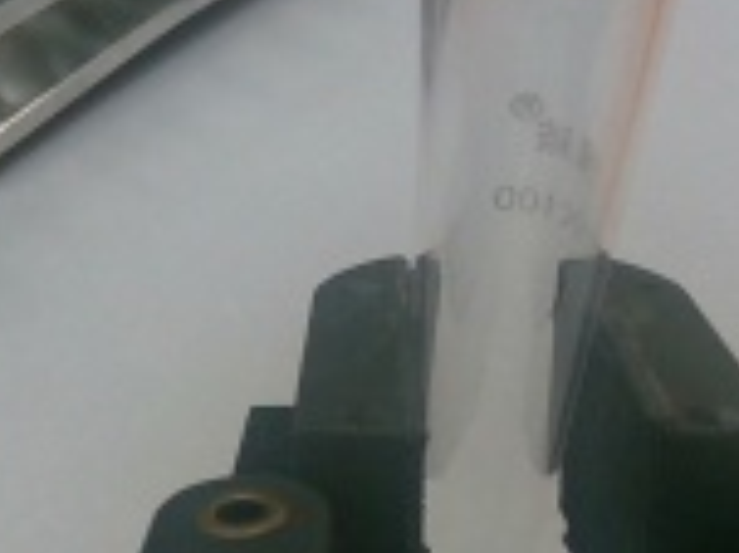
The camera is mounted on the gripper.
How far back from the lens is the point at x=237, y=516 (centimetres)? Roughly is fine.
About 7 cm.

does the camera sit more than 4 cm from the point at x=452, y=227
(yes/no)
Yes.

Which one is more distant from the lens: the point at x=457, y=472 or the point at x=36, y=80?
The point at x=36, y=80.

distance camera the point at x=61, y=300
I need it in centimetres. Roughly is fine.
About 26 cm.

Give me the range from the camera to the point at x=384, y=188. I need it in centimetres. Roughly is fine.
About 28 cm.

